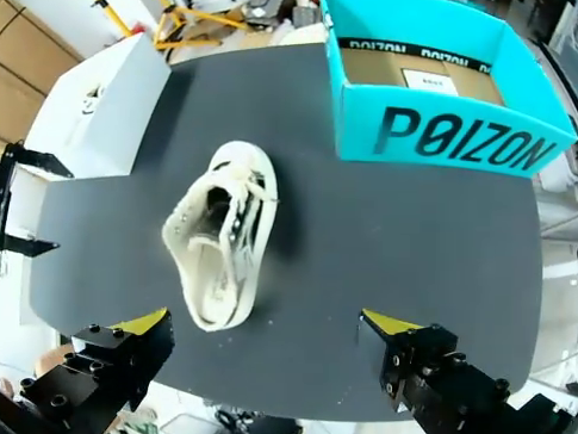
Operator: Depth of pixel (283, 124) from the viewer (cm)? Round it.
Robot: ~40 cm
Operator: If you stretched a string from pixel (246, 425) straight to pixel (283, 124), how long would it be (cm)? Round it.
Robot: ~111 cm
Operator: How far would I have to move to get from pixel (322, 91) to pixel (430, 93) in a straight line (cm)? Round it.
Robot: ~24 cm
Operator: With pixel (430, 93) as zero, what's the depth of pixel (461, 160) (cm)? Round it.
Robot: ~11 cm
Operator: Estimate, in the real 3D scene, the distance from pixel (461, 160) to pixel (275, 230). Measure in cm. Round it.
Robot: ~30 cm
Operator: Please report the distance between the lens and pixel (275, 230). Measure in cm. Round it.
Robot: ~35 cm
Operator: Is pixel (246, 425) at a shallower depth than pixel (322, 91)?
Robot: No
